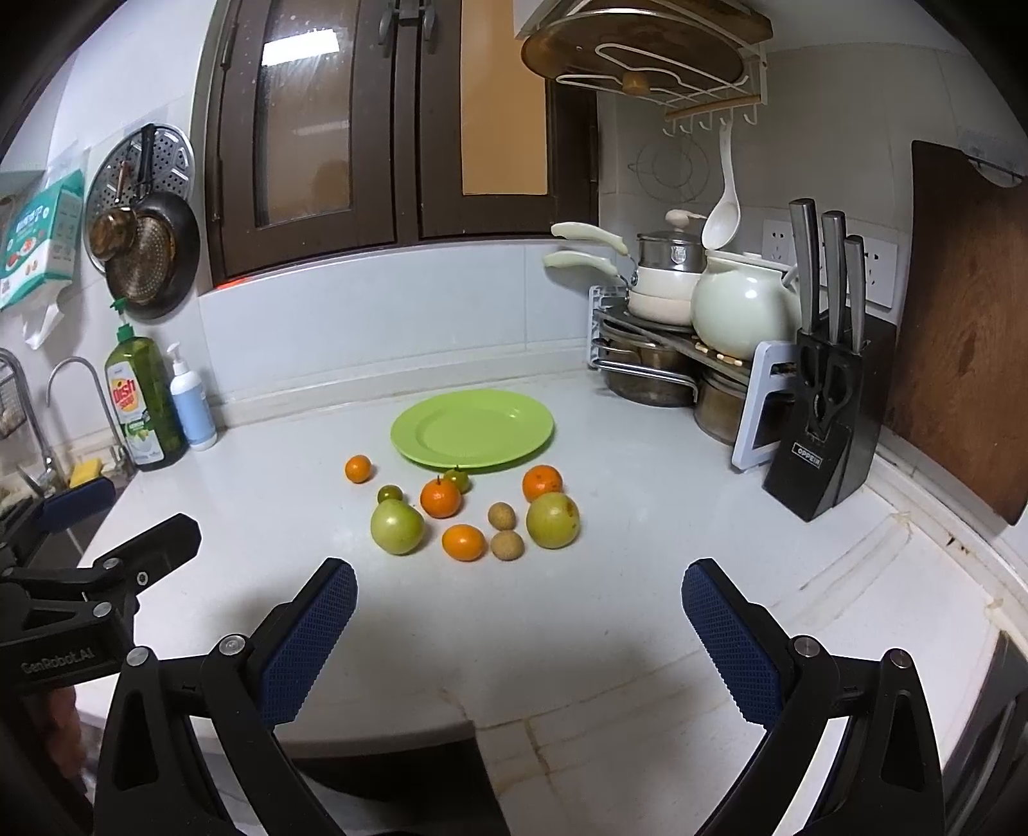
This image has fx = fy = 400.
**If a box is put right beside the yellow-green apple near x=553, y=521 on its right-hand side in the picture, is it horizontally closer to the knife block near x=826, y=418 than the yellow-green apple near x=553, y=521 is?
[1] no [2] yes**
2

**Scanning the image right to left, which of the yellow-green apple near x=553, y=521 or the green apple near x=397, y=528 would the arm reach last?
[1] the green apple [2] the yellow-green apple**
1

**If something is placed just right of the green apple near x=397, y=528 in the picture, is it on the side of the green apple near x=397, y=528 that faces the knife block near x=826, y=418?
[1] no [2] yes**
2

